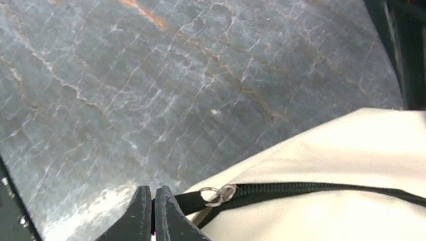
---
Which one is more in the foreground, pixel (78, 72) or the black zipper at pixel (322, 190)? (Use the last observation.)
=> black zipper at pixel (322, 190)
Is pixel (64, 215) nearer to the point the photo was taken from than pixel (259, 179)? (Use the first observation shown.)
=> no
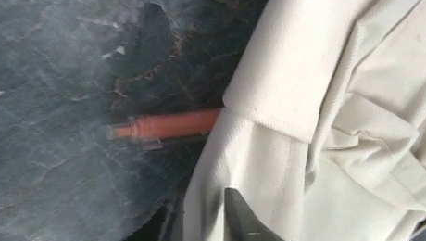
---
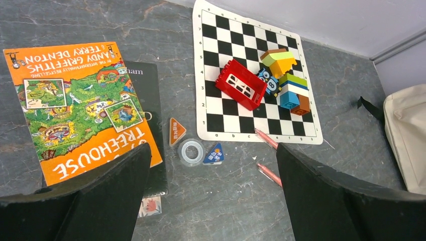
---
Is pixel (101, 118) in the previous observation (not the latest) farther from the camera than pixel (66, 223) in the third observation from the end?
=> no
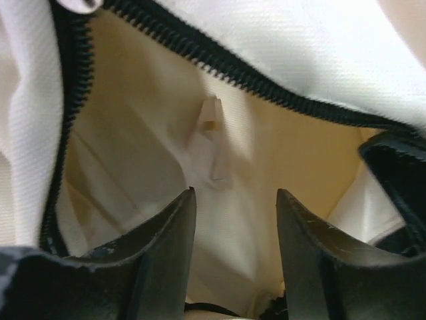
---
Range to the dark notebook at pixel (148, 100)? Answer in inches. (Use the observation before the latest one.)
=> 13.7
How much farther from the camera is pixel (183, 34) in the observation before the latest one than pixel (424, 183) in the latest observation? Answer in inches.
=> 15.3
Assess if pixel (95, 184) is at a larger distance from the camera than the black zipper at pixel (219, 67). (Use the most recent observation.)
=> yes
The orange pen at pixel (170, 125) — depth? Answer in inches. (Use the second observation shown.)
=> 7.5
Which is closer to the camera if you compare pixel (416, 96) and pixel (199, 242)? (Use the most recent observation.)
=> pixel (416, 96)
